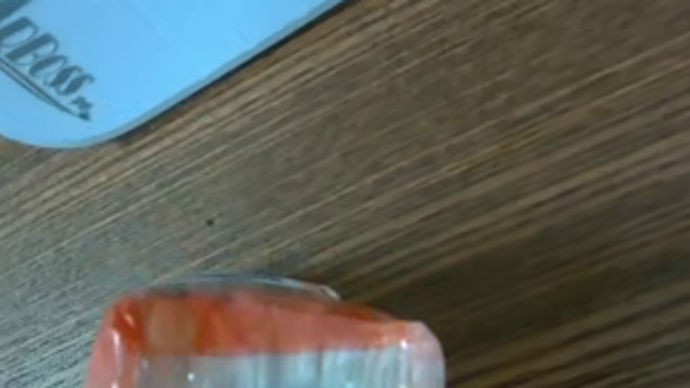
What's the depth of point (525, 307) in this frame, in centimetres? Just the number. 11.7
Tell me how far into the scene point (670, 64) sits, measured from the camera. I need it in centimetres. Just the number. 11.9
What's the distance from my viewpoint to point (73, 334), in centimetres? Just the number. 13.6
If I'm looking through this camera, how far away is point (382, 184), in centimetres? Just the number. 12.7
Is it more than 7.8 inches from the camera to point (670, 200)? No.
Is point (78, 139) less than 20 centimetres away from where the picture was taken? Yes.
